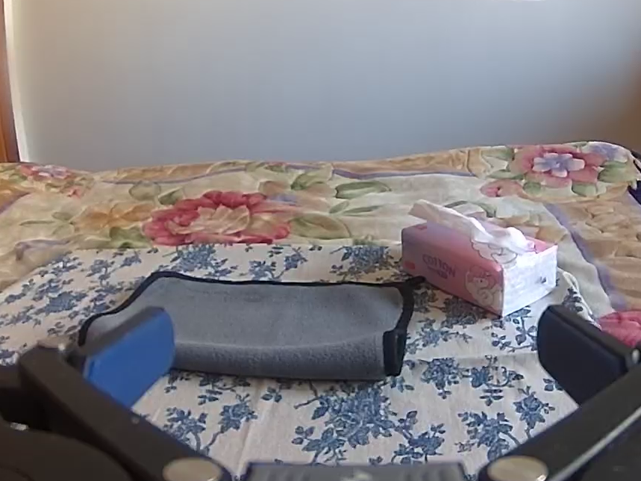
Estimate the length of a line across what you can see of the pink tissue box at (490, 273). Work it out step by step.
True span ~ 17.3 cm
Opposite edges: (402, 260), (554, 283)
Span in pixels = sqrt((554 - 402)**2 + (283 - 260)**2) = 154 px
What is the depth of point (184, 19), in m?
1.826
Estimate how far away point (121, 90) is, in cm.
191.2
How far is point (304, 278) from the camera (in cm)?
64.3
